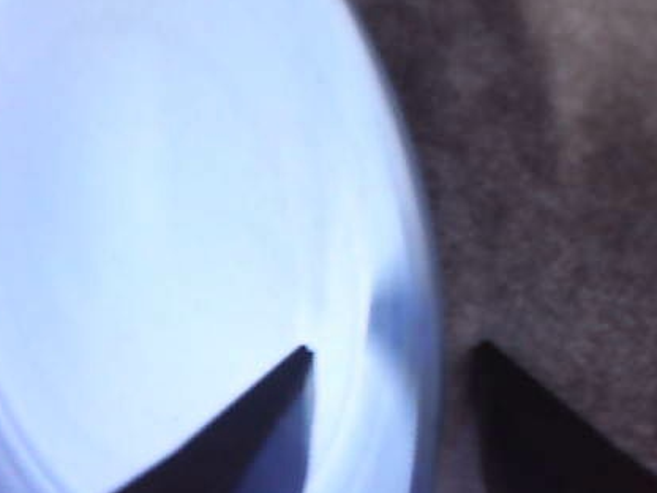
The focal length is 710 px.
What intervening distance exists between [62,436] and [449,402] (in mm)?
107

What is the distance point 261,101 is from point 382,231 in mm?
33

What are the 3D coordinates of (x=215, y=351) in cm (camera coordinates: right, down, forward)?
(-2.2, 2.1, 14.8)

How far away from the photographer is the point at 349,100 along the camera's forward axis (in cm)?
12.0

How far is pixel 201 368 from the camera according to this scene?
15.1 cm

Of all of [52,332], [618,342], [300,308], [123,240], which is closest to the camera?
[618,342]

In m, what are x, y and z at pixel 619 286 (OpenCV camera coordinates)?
(0.044, 0.006, 0.106)

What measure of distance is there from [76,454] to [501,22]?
0.476 ft

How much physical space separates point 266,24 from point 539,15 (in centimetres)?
4.8

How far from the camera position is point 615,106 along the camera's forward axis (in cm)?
10.1

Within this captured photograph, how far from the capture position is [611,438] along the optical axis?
11.2 centimetres

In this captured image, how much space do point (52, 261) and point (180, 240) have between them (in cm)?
4.5

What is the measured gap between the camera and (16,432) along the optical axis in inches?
7.85

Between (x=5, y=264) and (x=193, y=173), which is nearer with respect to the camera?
(x=193, y=173)

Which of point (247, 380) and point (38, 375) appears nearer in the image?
point (247, 380)

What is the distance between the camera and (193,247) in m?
0.15

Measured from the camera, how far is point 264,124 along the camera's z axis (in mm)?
131

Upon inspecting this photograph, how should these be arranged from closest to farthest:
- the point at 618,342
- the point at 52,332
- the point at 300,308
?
the point at 618,342
the point at 300,308
the point at 52,332

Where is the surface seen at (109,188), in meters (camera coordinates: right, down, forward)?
(-0.047, -0.013, 0.158)

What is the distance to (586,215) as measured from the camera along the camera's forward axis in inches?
4.21

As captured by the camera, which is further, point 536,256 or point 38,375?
point 38,375

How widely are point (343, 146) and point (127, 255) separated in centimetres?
6.1

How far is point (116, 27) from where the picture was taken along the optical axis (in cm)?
14.8
